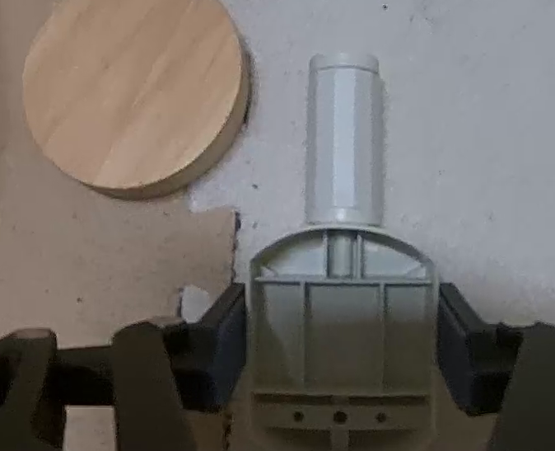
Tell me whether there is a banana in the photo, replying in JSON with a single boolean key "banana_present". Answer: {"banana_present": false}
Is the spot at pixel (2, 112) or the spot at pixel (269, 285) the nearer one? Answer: the spot at pixel (269, 285)
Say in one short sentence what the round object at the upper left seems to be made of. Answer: It seems to be made of light-coloured wood.
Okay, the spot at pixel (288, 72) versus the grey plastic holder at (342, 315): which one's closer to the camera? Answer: the grey plastic holder at (342, 315)
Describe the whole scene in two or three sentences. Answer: A pale grey part with a ribbed, rounded body and a faceted cylindrical end sits between two dark gripper fingers. A round, light wooden piece lies at the upper left. The surface beneath is partly pale grey and partly brown, with a ragged edge between the two areas.
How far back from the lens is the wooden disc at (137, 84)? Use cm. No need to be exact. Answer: 17cm
